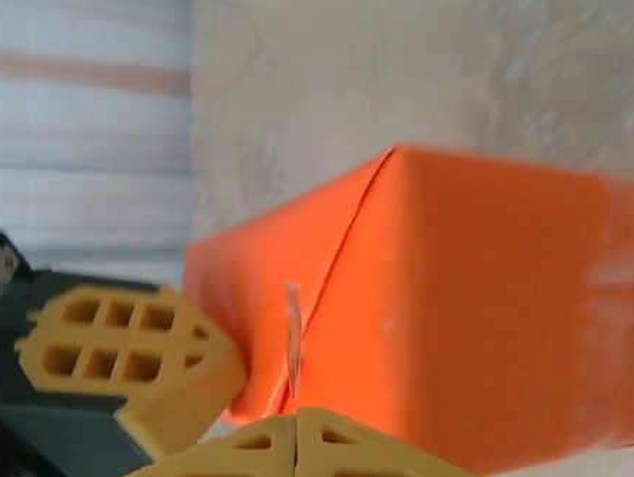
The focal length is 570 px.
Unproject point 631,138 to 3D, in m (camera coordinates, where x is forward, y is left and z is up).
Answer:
(0.225, -0.124, 0.040)

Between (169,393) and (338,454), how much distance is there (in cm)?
9.4

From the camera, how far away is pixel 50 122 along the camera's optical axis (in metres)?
0.67

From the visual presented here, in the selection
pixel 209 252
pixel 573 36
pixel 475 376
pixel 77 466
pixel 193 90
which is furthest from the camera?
pixel 193 90

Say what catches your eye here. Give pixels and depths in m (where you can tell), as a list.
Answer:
- paper (515, 302): 0.129 m
- thin clear tape strip (291, 324)

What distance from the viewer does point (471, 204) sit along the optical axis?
127 mm

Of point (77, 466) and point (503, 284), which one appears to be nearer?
point (503, 284)

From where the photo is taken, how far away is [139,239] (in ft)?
2.40

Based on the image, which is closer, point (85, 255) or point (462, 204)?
point (462, 204)

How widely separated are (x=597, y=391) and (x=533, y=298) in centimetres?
2.9

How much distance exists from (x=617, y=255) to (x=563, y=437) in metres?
0.05

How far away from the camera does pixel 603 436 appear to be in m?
0.14

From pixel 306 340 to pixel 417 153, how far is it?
0.05m

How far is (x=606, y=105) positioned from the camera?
0.23m

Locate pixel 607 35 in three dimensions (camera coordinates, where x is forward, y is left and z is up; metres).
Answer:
(0.232, -0.119, 0.083)

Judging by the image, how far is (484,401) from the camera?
0.12 metres

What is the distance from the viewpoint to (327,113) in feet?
1.39

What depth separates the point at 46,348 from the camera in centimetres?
16.2
